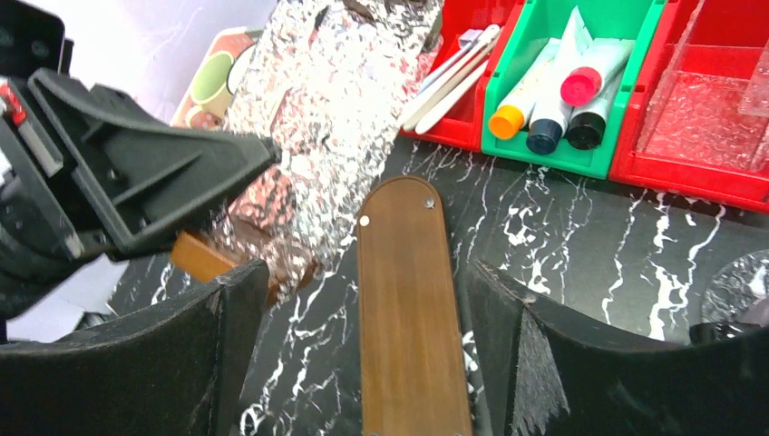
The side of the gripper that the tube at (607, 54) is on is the right.
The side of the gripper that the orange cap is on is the right.
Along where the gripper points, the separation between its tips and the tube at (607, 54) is 254 mm.
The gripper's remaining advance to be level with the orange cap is 219 mm.
